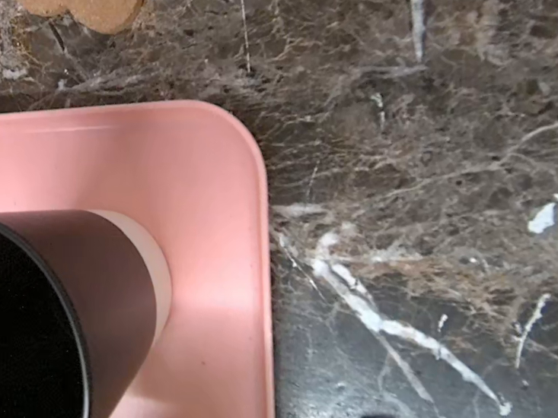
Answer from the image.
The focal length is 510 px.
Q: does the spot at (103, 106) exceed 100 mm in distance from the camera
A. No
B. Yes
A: B
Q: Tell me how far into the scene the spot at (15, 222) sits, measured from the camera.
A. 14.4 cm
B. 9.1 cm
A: A
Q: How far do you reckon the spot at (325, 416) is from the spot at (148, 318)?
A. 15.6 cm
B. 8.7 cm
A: B
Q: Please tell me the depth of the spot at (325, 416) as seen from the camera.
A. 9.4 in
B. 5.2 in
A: A
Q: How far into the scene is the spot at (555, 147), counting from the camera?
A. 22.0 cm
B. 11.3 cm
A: A
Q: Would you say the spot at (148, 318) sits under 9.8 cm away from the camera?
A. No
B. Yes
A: A
